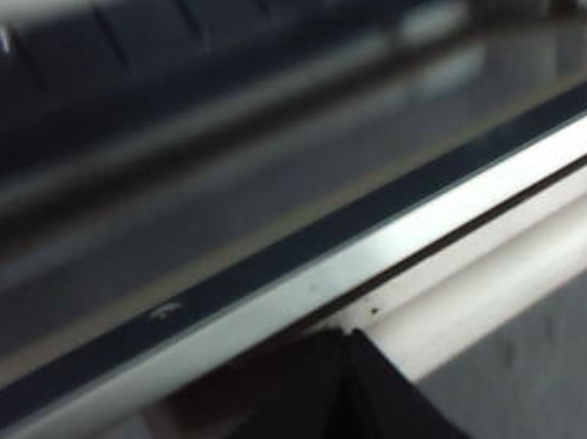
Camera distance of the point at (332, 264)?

11.2 centimeters

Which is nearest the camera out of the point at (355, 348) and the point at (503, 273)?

The point at (355, 348)

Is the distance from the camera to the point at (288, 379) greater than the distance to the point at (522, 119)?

No

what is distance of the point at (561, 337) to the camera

33.8 centimeters

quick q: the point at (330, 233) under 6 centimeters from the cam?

No

